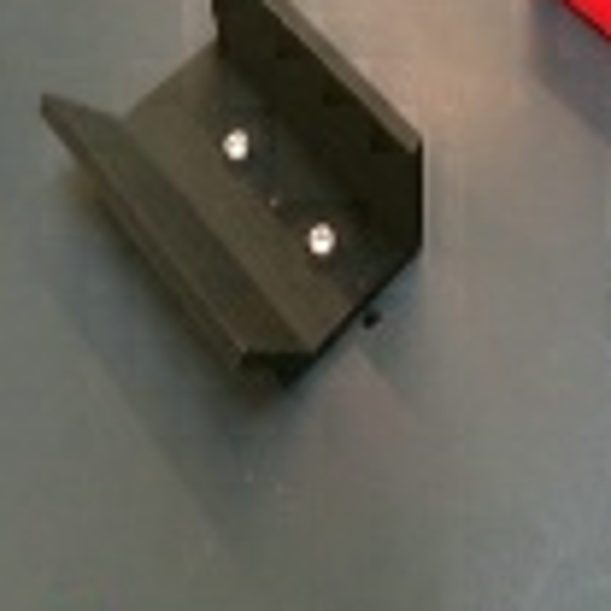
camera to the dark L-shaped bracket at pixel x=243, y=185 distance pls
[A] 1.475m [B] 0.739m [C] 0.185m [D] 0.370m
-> D
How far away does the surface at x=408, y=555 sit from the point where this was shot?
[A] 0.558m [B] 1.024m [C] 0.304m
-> C
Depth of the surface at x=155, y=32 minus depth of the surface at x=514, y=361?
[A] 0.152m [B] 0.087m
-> B
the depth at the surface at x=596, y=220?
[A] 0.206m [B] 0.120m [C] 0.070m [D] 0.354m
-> D
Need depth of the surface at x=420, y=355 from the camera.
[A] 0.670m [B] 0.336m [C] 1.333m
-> B
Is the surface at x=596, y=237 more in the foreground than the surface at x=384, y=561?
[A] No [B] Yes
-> A
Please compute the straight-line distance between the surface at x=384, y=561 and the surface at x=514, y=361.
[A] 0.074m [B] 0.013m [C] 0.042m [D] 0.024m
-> A
